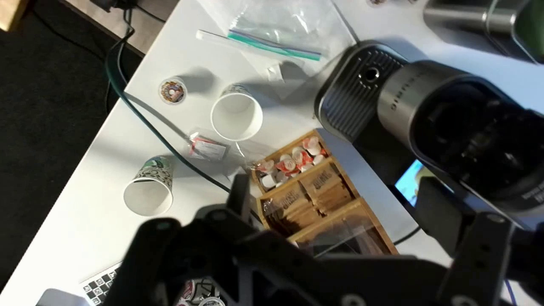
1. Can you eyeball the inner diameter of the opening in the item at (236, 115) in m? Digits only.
0.082
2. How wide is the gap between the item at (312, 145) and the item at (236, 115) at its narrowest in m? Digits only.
0.138
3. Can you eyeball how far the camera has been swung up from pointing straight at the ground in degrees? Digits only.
29
